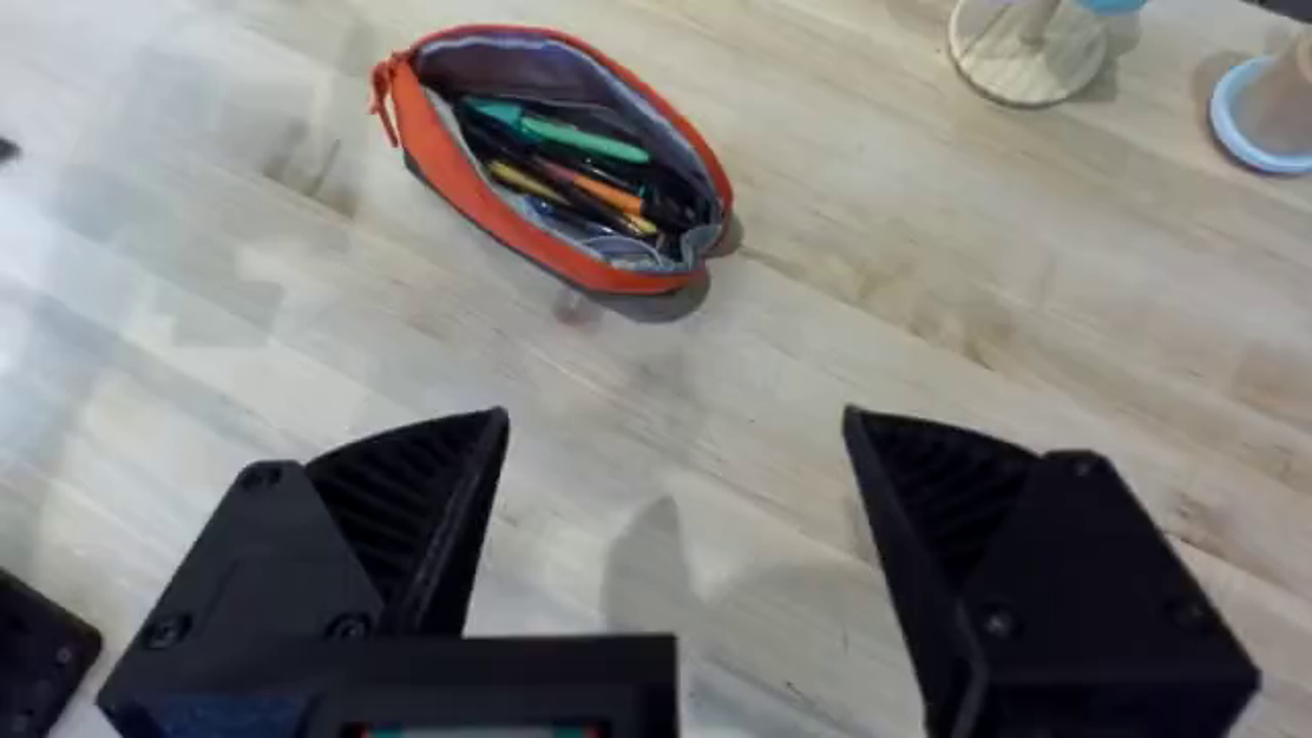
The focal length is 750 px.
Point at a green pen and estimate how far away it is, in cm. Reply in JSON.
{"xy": [540, 130], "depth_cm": 47.3}
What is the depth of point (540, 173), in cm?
46.1
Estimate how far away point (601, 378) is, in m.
0.463
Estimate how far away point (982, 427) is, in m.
0.443
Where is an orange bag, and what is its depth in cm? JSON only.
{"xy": [536, 64], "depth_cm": 42.9}
